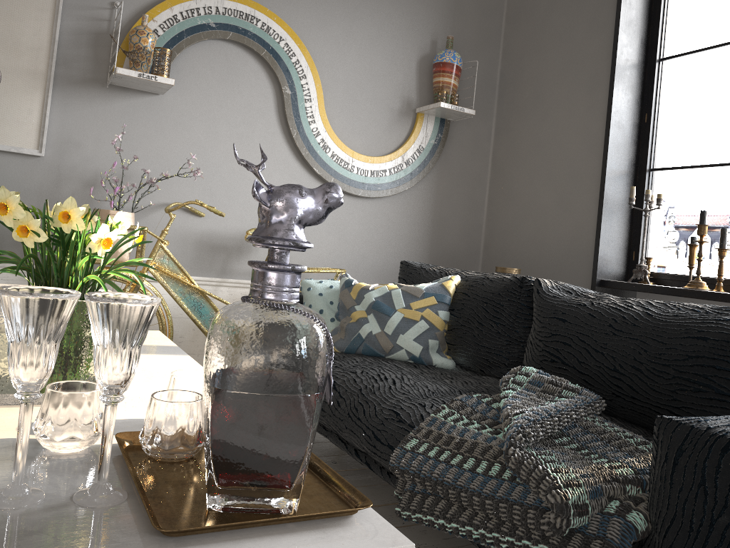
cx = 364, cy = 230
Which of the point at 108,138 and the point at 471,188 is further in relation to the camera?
the point at 471,188

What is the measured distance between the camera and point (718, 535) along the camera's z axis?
99cm

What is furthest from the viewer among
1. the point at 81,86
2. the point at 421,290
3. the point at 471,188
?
the point at 471,188

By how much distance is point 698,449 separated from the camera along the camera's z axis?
103cm

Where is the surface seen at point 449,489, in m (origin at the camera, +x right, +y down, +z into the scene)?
(0.19, 0.57, 1.39)

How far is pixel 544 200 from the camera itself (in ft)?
12.1

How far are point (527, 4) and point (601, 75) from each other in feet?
2.86

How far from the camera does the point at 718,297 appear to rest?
2.71 metres

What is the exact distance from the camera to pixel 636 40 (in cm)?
335

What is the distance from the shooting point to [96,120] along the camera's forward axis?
9.85 ft

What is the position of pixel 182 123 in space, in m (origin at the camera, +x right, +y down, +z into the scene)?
(-0.93, -0.54, 3.19)

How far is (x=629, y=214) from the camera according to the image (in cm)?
335

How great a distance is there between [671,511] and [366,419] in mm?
954

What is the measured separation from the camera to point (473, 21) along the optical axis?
13.3 feet

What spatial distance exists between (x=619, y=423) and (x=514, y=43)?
290cm

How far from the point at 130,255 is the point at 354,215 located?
1.30 m

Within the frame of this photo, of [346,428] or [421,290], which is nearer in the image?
[346,428]

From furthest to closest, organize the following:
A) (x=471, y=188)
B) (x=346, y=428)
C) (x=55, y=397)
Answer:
(x=471, y=188), (x=346, y=428), (x=55, y=397)

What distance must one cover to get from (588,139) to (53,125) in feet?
8.89

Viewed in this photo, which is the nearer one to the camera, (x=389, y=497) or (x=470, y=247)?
(x=389, y=497)

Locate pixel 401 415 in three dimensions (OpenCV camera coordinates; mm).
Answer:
(102, 523, 1788)

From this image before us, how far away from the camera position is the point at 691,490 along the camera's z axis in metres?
1.02

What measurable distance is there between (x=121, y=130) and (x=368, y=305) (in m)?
1.54
